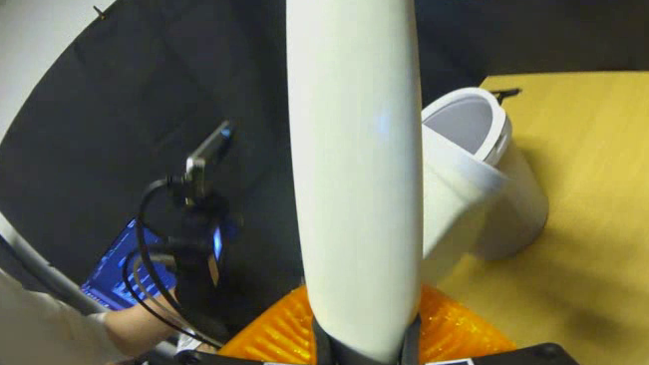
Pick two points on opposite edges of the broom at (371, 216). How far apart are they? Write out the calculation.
Physical span ~ 3.6 cm
Edges: (299, 222), (423, 213)
Apparent span = sqrt((423 - 299)**2 + (222 - 213)**2) = 124 px
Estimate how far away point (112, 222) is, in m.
0.982
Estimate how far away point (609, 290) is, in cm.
32.5
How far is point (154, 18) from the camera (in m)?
0.860
